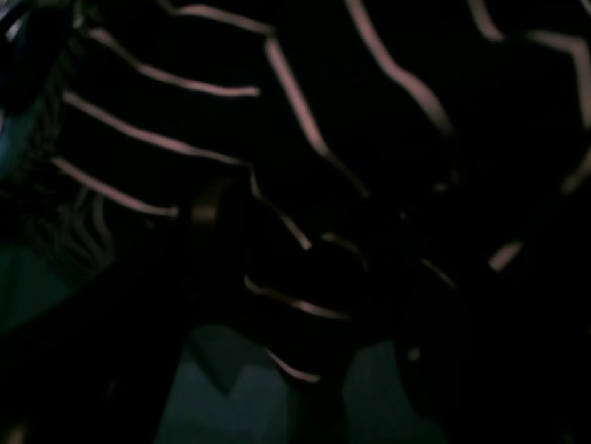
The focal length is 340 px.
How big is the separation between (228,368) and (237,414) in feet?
0.067

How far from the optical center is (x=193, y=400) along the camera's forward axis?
6.69 inches

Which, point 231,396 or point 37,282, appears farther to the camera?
point 37,282

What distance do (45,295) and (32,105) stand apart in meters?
0.313

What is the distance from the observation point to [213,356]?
17.0 cm

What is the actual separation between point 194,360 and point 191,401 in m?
0.019

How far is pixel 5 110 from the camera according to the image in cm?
48.7

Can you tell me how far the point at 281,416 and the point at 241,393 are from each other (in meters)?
0.024

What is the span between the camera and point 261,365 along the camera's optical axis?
15.4 cm

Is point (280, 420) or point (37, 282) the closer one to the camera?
point (280, 420)

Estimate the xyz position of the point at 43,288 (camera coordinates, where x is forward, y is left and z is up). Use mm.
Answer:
(293, 216, -57)

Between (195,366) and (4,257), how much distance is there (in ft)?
1.050

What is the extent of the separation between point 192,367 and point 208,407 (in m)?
0.022

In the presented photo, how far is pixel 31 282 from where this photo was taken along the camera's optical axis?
0.311 m

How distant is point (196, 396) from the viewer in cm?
17.0

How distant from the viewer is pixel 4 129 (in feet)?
1.663

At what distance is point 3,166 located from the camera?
46.9cm

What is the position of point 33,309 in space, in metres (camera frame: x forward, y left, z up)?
(0.297, 0.228, -0.076)

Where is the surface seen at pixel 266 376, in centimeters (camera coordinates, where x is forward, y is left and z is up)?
(15.1, 1.3, -6.9)

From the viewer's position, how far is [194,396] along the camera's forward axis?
17.0 cm
